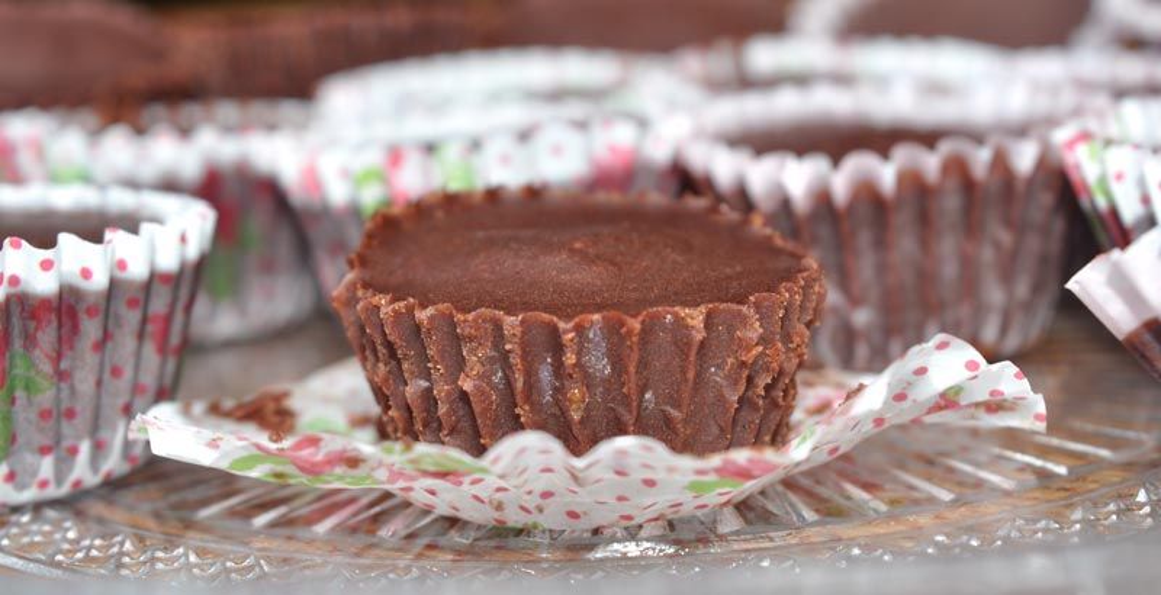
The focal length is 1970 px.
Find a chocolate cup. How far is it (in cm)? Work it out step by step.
Position in the image: (585, 363)
Edges: (359, 359), (798, 363)
Size in pixels = √((798 − 359)² + (363 − 359)²) = 439 px
Real size ≈ 4.1 cm
Distance from the camera = focal length × real size / size in pixels = 1970 × 4.1 / 439 = 18.4 cm
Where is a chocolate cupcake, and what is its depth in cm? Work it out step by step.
Position in the image: (578, 319)
Edges: (334, 302), (809, 333)
Size in pixels = √((809 − 334)² + (333 − 302)²) = 476 px
Real size ≈ 4.5 cm
Distance from the camera = focal length × real size / size in pixels = 1970 × 4.5 / 476 = 18.6 cm
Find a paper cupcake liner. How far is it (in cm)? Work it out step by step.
Position in the image: (607, 466)
Edges: (157, 452), (1042, 423)
Size in pixels = √((1042 − 157)² + (452 − 423)²) = 885 px
Real size ≈ 8.1 cm
Distance from the camera = focal length × real size / size in pixels = 1970 × 8.1 / 885 = 18.0 cm
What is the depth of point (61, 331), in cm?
19.5
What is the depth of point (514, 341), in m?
0.181
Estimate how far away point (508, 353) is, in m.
0.182
